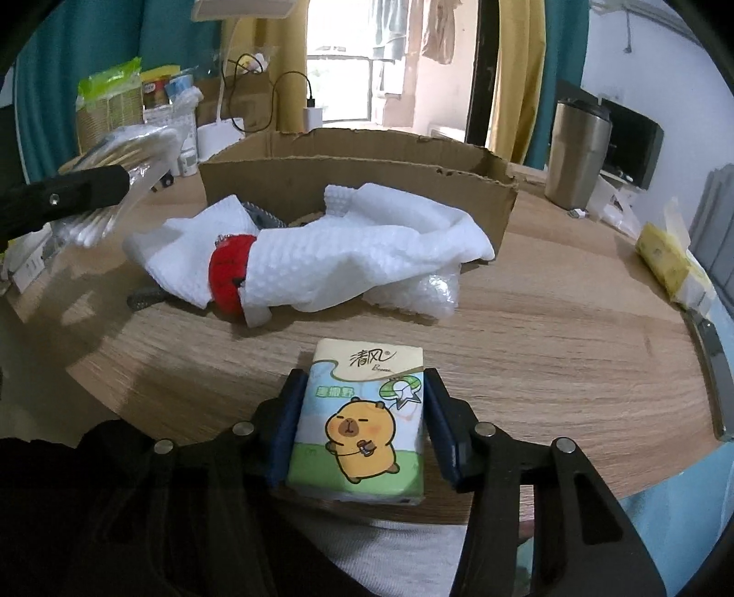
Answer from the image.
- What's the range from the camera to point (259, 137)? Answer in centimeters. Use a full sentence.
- Point (259, 137) is at a depth of 27.5 cm.
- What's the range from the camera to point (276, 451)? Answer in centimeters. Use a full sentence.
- Point (276, 451) is at a depth of 7.1 cm.
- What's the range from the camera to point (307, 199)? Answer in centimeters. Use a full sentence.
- Point (307, 199) is at a depth of 19.9 cm.
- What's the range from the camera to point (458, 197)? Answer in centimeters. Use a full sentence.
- Point (458, 197) is at a depth of 17.0 cm.
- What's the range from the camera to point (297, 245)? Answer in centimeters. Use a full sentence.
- Point (297, 245) is at a depth of 10.4 cm.
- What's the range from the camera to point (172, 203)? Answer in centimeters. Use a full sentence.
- Point (172, 203) is at a depth of 29.9 cm.
